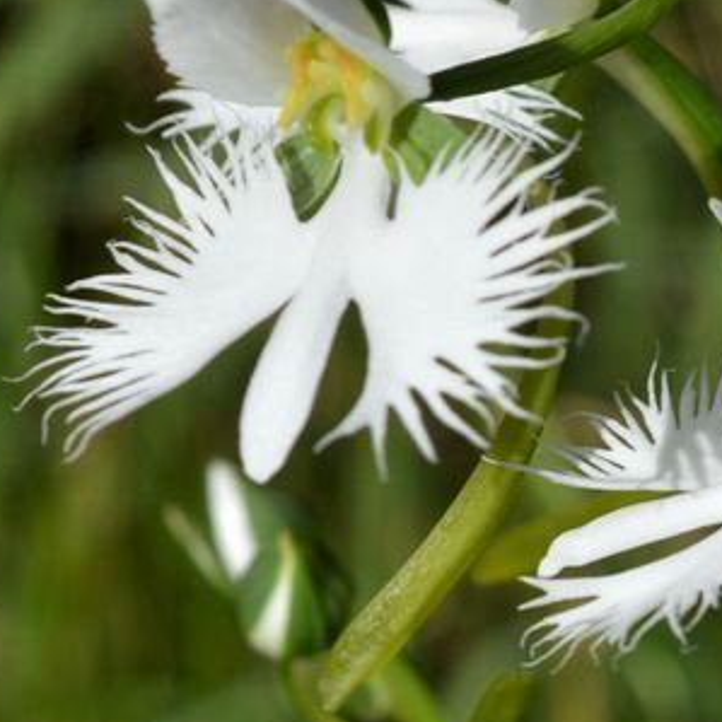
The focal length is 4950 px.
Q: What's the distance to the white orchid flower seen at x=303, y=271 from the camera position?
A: Along the camera's viewing axis, the white orchid flower seen at x=303, y=271 is 25.0 cm out.
